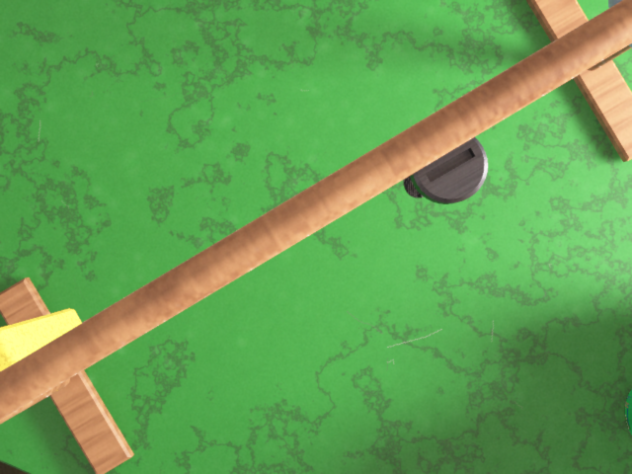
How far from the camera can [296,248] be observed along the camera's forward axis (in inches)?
24.10

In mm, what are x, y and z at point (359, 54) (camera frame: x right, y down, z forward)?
(34, -142, 613)

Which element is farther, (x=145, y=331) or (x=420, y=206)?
(x=420, y=206)

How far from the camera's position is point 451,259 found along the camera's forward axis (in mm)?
612

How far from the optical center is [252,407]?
24.08 inches

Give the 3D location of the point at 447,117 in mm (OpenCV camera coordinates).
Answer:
(46, -42, 272)

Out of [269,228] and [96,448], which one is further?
[96,448]

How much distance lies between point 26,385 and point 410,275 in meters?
0.384

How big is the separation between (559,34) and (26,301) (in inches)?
17.98

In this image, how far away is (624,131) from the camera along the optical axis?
23.64 inches

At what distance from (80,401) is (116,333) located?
359 millimetres

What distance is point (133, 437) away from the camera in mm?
612

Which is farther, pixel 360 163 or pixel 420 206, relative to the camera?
pixel 420 206

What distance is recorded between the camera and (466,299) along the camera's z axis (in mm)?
612

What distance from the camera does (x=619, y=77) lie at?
60.1 centimetres

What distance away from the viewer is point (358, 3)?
2.012ft

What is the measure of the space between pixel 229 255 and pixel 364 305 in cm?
35.1

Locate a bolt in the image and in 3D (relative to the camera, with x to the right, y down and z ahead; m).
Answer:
[450, 175], at (0.054, -0.025, 0.313)
